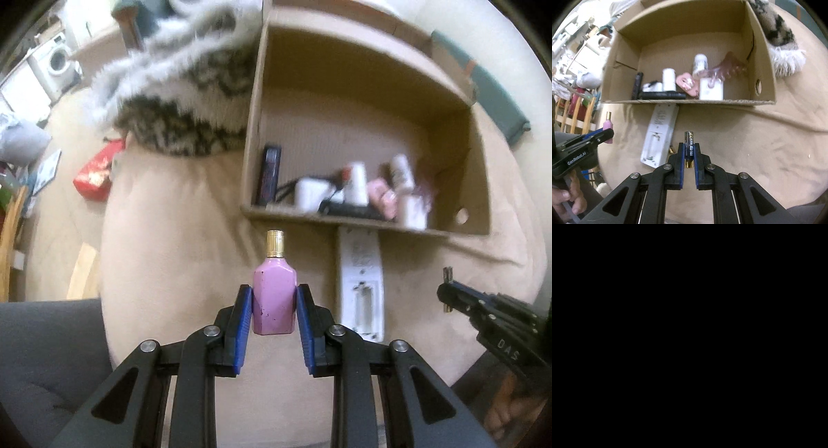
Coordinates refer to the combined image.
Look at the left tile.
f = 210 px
The span of the pink bottle at x=274, y=303 along its longest direction is 59 mm.
In camera coordinates, the beige cushion at x=180, y=261 has a depth of 194 mm.
From the image, the width of the pink bottle at x=274, y=303 is estimated at 24 mm.
Weighing the cardboard box at x=345, y=104 against the furry grey-and-white throw at x=180, y=104 for camera distance, the nearer is the furry grey-and-white throw.
